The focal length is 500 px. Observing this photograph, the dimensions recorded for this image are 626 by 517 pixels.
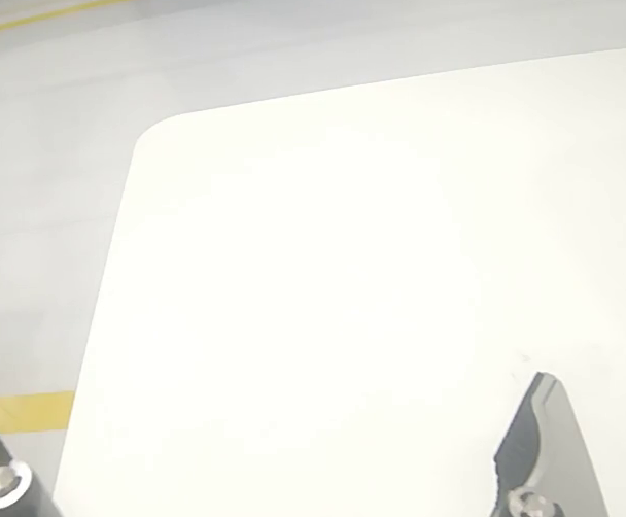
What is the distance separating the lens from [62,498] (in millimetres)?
273

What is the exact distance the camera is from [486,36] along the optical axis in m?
2.05

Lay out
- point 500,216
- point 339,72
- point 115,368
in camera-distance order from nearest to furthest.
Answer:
1. point 115,368
2. point 500,216
3. point 339,72

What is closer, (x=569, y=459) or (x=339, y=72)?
(x=569, y=459)

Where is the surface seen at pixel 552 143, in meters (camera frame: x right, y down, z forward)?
(0.206, -0.097, 0.463)

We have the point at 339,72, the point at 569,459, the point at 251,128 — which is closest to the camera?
the point at 569,459

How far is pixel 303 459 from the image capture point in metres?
0.28

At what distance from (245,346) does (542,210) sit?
0.25 m

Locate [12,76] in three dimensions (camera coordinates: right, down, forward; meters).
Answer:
(-1.462, -0.891, 2.451)

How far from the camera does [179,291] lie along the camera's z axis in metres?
0.39

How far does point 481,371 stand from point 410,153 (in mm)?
232

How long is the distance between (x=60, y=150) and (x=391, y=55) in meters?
1.31

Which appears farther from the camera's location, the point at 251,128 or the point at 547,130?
the point at 251,128

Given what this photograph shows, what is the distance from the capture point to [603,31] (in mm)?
1982

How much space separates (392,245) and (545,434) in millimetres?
302

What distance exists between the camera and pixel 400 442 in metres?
0.28

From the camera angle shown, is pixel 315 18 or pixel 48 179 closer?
pixel 48 179

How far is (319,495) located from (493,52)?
79.23 inches

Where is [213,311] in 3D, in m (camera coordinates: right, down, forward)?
(-0.074, 0.039, 0.368)

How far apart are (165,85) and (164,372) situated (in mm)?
2031

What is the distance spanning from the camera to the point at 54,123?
2.07 m

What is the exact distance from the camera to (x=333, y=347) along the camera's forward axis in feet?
1.10

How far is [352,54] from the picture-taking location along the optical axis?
6.881ft
